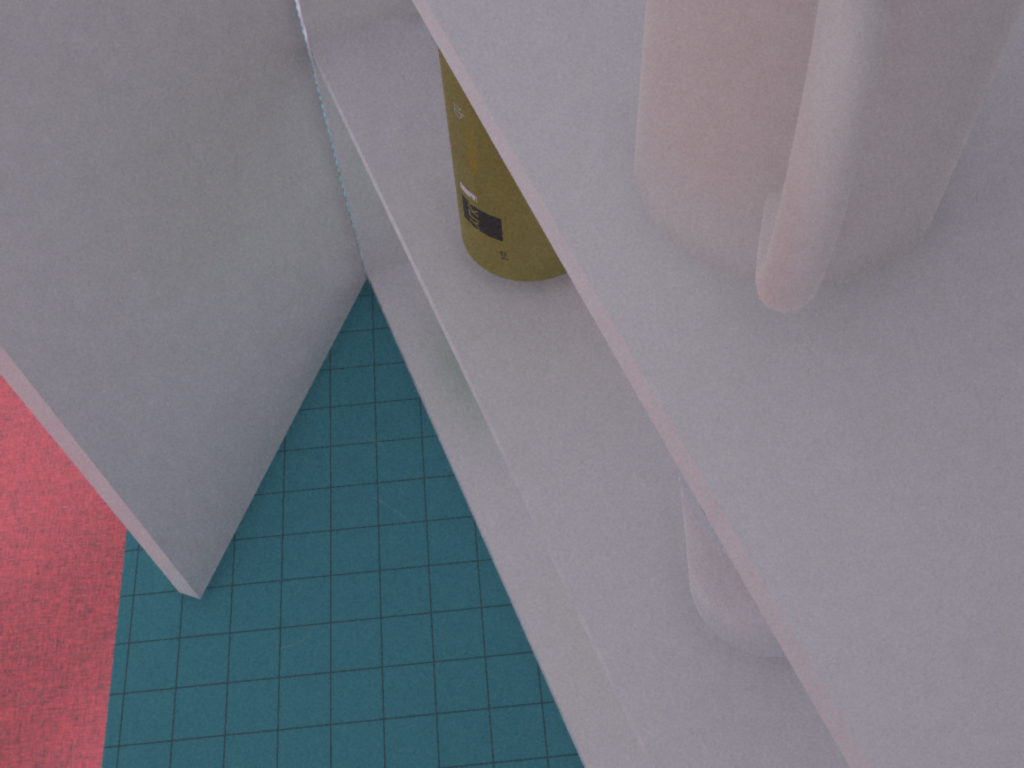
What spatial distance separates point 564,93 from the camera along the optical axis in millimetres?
268

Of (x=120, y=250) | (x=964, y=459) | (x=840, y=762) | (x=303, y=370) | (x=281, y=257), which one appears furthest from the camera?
(x=303, y=370)

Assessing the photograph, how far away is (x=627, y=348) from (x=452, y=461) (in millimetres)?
450

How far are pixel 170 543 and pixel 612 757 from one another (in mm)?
260

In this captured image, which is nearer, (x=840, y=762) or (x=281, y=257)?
(x=840, y=762)

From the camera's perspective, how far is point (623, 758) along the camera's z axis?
573 mm

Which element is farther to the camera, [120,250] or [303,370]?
[303,370]

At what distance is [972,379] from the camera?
0.220 metres

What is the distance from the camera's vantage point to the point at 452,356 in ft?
2.332

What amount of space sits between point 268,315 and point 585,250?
413 mm

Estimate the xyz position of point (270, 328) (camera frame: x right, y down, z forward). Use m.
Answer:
(-0.139, -0.032, 0.632)

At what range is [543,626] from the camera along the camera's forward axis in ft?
2.009

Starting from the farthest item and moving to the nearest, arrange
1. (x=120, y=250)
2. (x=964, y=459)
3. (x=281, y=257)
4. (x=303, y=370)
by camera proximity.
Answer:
(x=303, y=370), (x=281, y=257), (x=120, y=250), (x=964, y=459)

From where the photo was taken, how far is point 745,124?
0.200 m

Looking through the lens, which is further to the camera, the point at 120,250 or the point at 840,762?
the point at 120,250

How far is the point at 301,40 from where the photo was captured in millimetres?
576

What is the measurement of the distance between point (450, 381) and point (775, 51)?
52.6cm

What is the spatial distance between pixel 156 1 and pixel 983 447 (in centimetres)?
37.5

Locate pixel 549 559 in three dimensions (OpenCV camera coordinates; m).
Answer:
(0.022, 0.101, 0.633)

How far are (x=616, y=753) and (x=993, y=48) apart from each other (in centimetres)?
46.0

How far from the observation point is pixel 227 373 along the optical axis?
595mm

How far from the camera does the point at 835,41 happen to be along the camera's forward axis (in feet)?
0.494

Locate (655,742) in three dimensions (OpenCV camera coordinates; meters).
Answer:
(0.050, 0.125, 0.381)
